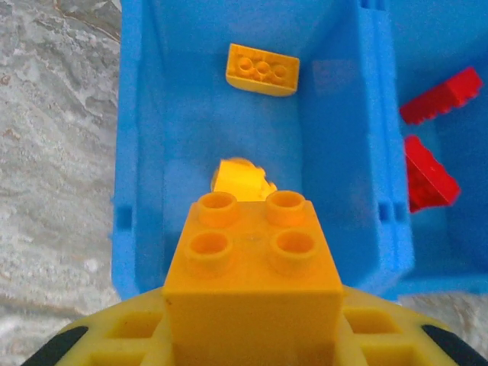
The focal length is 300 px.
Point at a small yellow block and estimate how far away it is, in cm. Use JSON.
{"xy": [255, 70], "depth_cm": 26.8}
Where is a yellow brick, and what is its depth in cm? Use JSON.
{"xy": [253, 287], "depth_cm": 5.3}
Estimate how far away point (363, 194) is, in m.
0.185
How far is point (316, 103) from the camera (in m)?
0.254
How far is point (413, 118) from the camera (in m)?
0.299
